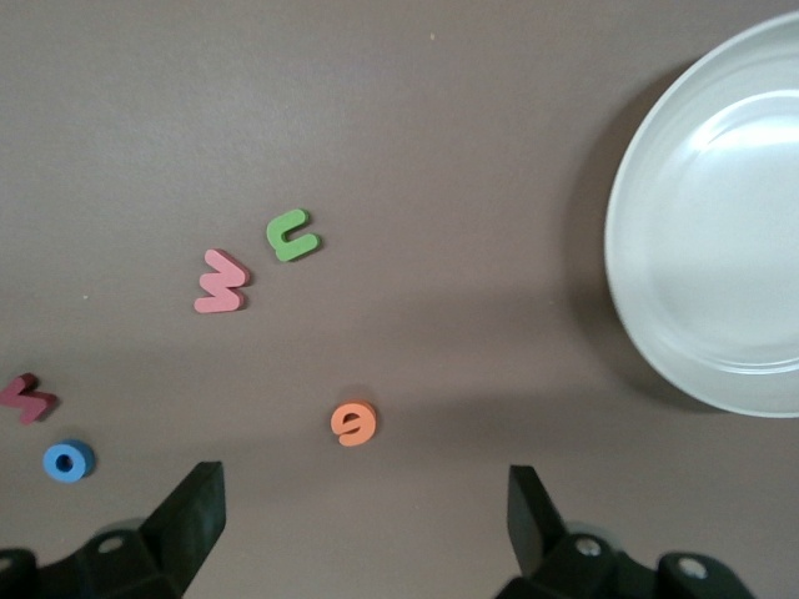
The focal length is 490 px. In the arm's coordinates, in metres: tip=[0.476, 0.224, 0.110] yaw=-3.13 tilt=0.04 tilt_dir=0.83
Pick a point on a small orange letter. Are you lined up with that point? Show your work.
Small orange letter: at (353, 421)
Where the gripper would land: (388, 374)
Offset right in the image ≈ -0.020 m
Offset up in the image ≈ -0.027 m
Image right, in the arm's axes = (cos(yaw), sin(yaw)) = (cos(-3.13), sin(-3.13)) = (-1.000, -0.012)
Image up, in the arm's axes = (-sin(yaw), cos(yaw)) = (0.012, -1.000)
Move = offset right · image right + offset up · image up = -0.020 · (-1.000, -0.012) + (-0.027) · (0.012, -1.000) = (0.020, 0.027) m
Goal = tip + move = (0.476, 0.224) + (0.020, 0.027) = (0.496, 0.251) m
Length of the move = √(0.020² + 0.027²) = 0.034 m
Lined up (within 0.02 m)? 0.034 ≥ 0.02, so no
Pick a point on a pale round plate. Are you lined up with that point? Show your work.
Pale round plate: at (703, 225)
Where the gripper would land: (388, 374)
Offset right in the image ≈ 0.170 m
Offset up in the image ≈ 0.083 m
Image right, in the arm's axes = (cos(yaw), sin(yaw)) = (cos(-3.13), sin(-3.13)) = (-1.000, -0.012)
Image up, in the arm's axes = (-sin(yaw), cos(yaw)) = (0.012, -1.000)
Move = offset right · image right + offset up · image up = 0.170 · (-1.000, -0.012) + 0.083 · (0.012, -1.000) = (-0.169, -0.085) m
Goal = tip + move = (0.476, 0.224) + (-0.169, -0.085) = (0.307, 0.139) m
Length of the move = √((-0.169)² + (-0.085)²) = 0.189 m
Lined up (within 0.02 m)? 0.189 ≥ 0.02, so no
